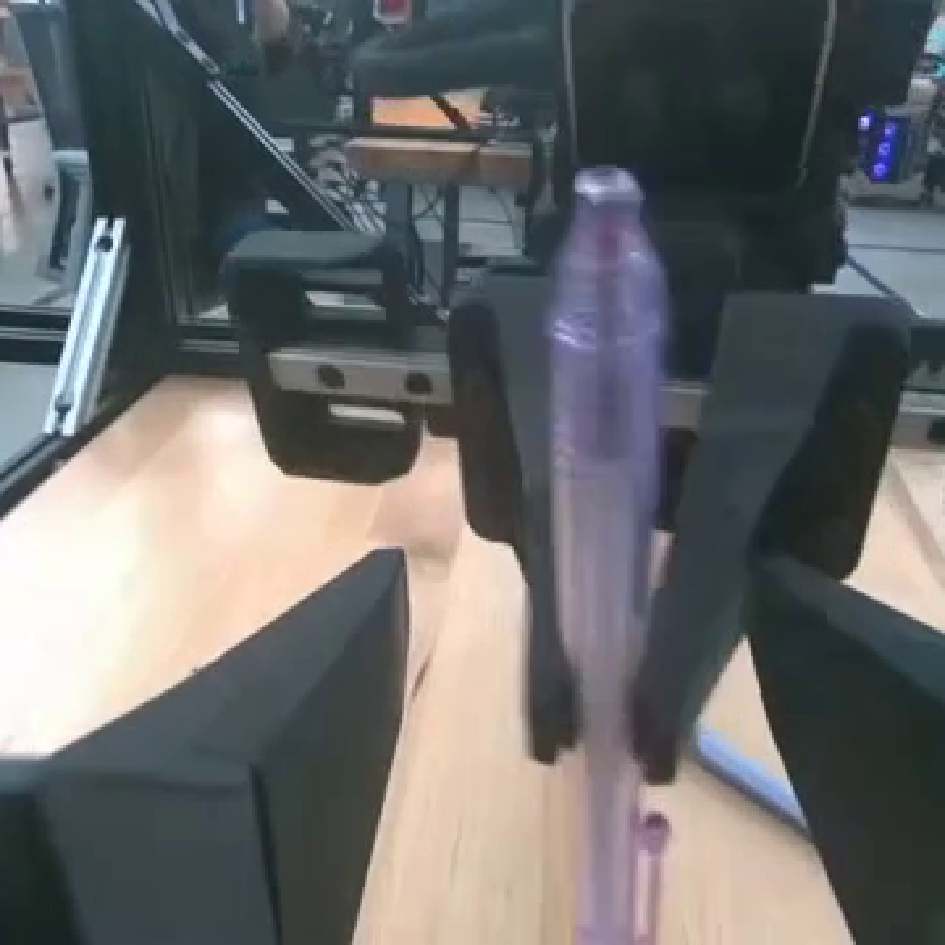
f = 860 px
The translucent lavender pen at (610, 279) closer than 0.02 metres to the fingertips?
No.
